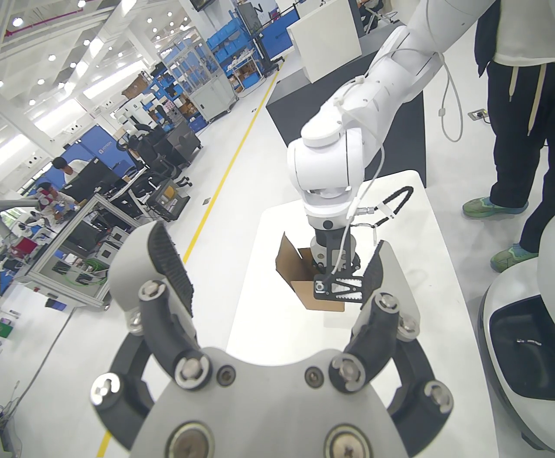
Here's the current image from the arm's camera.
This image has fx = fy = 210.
Question: What's the distance to point (193, 227) from the camera position? Tell me briefly.
Answer: Around 8.5 ft.

Question: What's the camera's distance to point (142, 139)? Tell me briefly.
Answer: Somewhere near 10.1 ft.

Question: Which of the two, point (64, 32) or point (220, 215), is further from the camera? Tell me briefly.
Answer: point (64, 32)

Question: Please report the distance between the lens and point (243, 141). Answer in a sentence.
Answer: Point (243, 141) sits about 11.9 ft away.

Question: How far do you reckon point (243, 141) is from point (142, 139)? Tell me briefly.
Answer: Around 5.2 ft.

Question: Point (299, 229) closer than 1.5 ft to the lens? Reply YES or NO.
Answer: NO

Question: How far away does point (234, 199) sit from the point where this was shot? Tell me briefly.
Answer: Around 8.3 ft.

Question: I'm wondering how far point (234, 199) is from point (64, 32). Tell me briefly.
Answer: About 25.6 ft, straight-line.

